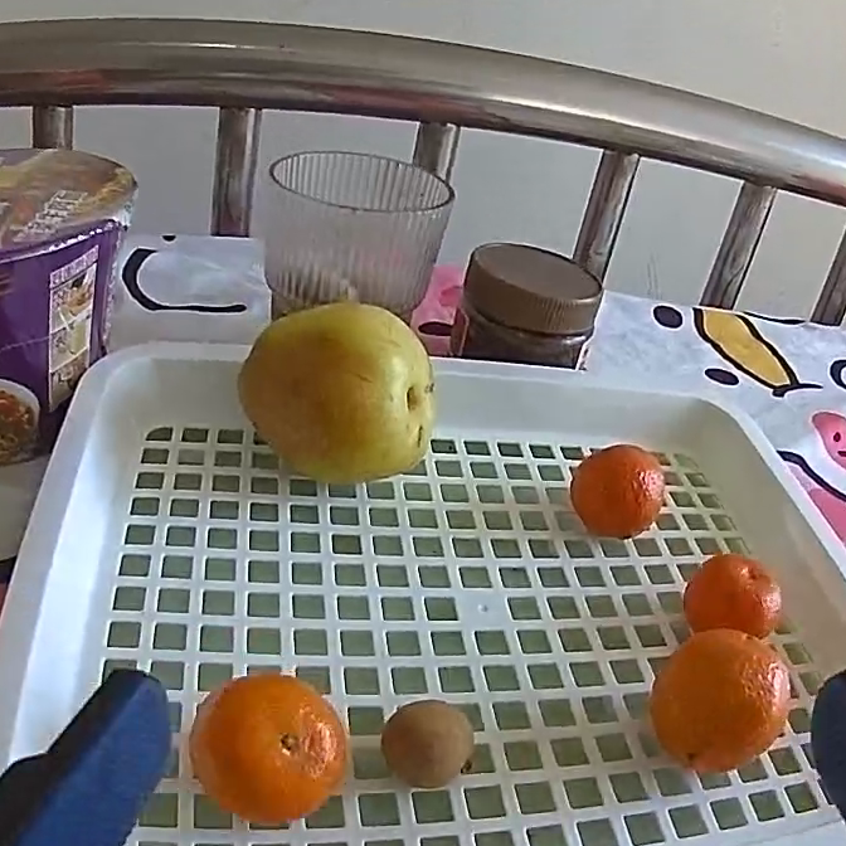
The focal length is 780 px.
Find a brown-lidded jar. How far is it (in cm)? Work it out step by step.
Location: (528, 305)
Edges: (462, 295), (595, 317)
Apparent span = √((595 − 462)² + (317 − 295)²) = 135 px
True span ≈ 6.6 cm
Distance = focal length × true span / apparent span = 780 × 6.6 / 135 = 38.1 cm
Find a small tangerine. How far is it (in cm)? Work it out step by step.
Location: (617, 490)
Edges: (569, 491), (666, 491)
Apparent span = 666 − 569 = 97 px
True span ≈ 3.9 cm
Distance = focal length × true span / apparent span = 780 × 3.9 / 97 = 31.4 cm
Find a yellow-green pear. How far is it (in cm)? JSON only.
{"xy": [334, 390], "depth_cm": 27.0}
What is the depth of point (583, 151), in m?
1.568
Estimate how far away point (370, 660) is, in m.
0.246
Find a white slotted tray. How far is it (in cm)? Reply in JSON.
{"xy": [150, 390], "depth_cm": 31.2}
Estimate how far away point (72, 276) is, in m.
0.258
